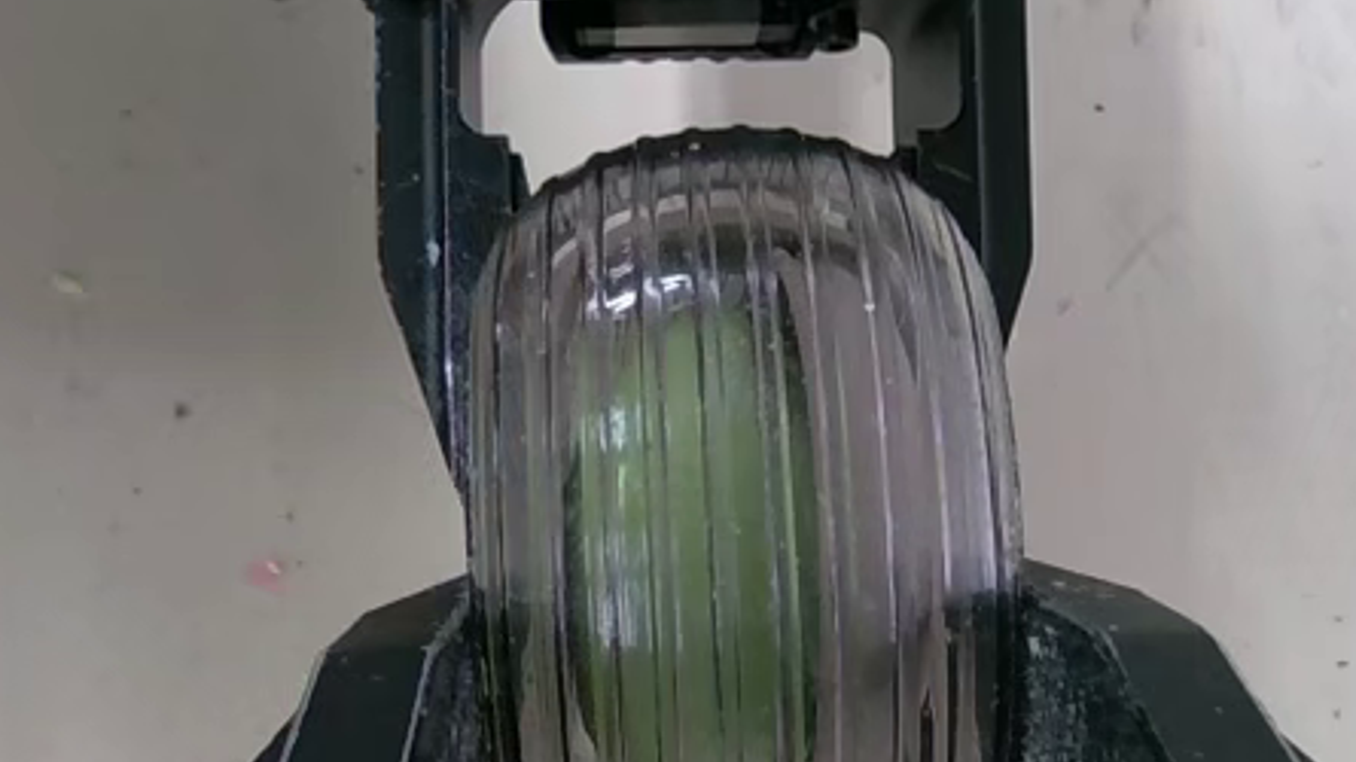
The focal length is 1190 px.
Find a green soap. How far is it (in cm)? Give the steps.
Location: (693, 522)
Edge pixels: (565, 573), (818, 573)
Size in pixels = 818 − 565 = 253 px
True size ≈ 1.9 cm
Depth = focal length × true size / size in pixels = 1190 × 1.9 / 253 = 8.9 cm
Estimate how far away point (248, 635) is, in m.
0.187
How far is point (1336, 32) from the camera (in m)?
0.205
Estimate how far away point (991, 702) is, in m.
0.091
